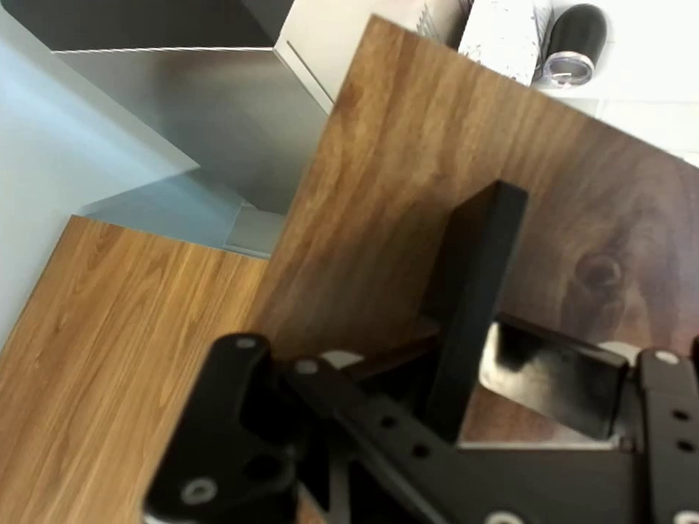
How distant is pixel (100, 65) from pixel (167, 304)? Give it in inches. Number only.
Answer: 12.3
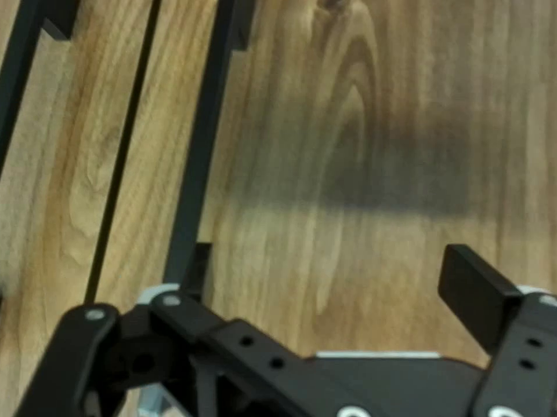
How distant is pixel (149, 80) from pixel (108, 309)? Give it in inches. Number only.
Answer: 6.6
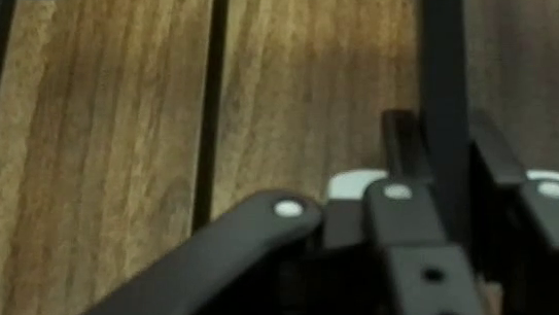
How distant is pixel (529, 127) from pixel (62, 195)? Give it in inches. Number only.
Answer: 5.0
